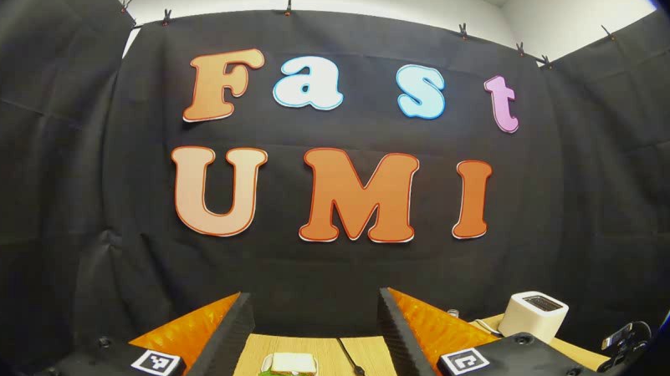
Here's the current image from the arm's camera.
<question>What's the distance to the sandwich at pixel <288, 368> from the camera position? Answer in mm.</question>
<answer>488 millimeters</answer>
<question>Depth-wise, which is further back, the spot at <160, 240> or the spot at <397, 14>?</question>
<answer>the spot at <397, 14></answer>
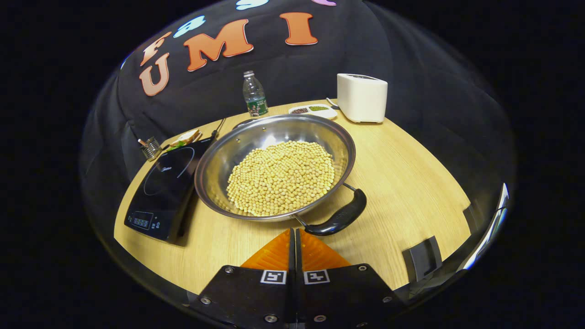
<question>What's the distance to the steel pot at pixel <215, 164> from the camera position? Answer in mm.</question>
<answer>237 millimeters</answer>
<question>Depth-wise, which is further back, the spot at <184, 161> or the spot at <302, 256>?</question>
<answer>the spot at <184, 161></answer>
